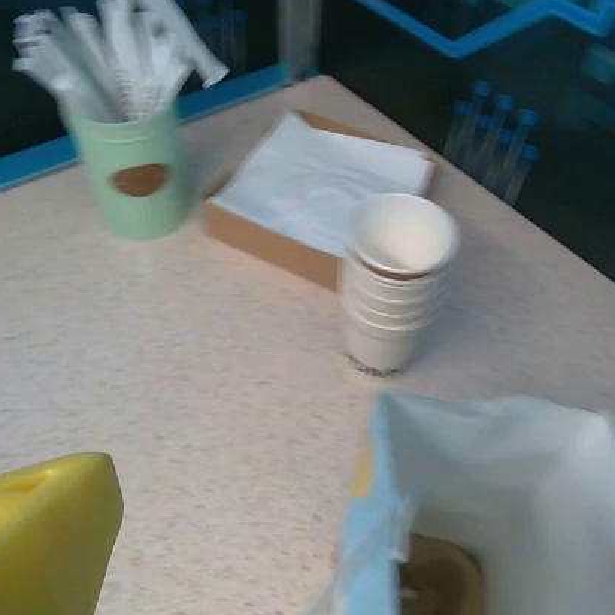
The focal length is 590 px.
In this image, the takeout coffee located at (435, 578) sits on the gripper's right.
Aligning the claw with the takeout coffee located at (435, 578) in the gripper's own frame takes 1.8 in to the right and 13.1 in down.
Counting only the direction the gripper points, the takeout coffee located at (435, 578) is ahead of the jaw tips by 8.6 in.
